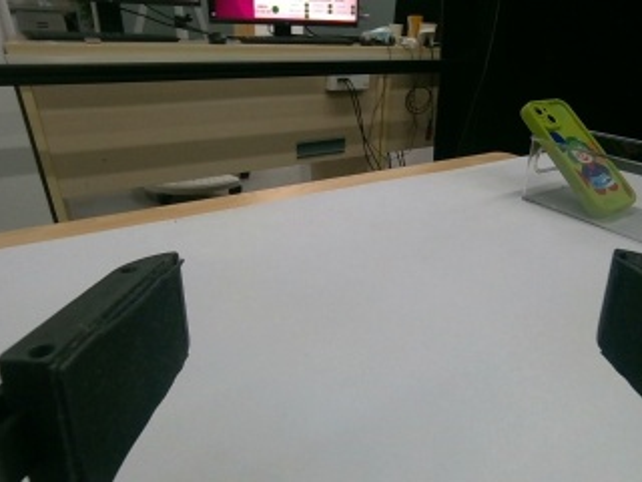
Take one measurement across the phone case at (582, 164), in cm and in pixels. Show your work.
Real span ≈ 15.6 cm
Edge pixels: (535, 101), (618, 211)
Span in pixels = √((618 − 535)² + (211 − 101)²) = 138 px
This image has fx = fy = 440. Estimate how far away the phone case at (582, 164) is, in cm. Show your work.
Depth = focal length × real span / span in pixels = 440 × 15.6 / 138 = 49.7 cm
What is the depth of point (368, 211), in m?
0.470
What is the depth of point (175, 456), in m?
0.194
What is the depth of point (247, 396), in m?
0.228
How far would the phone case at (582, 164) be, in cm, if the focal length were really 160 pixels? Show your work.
Depth = focal length × real span / span in pixels = 160 × 15.6 / 138 = 18.1 cm
